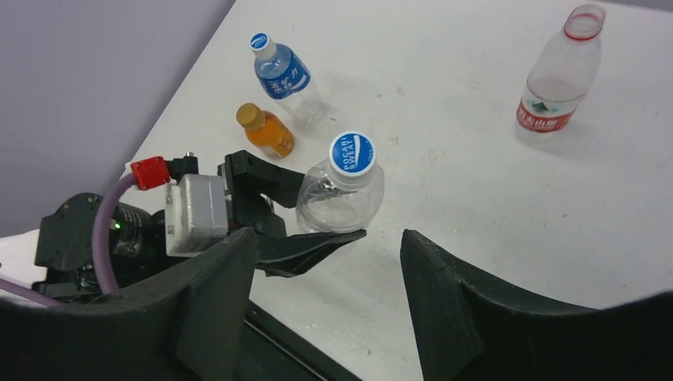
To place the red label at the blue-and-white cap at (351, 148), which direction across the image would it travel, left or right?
left
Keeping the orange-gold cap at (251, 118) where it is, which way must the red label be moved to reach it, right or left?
left
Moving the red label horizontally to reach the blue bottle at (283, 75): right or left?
left
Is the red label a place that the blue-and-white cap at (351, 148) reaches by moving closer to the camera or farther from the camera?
farther
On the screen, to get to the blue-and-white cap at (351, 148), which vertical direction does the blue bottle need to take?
down
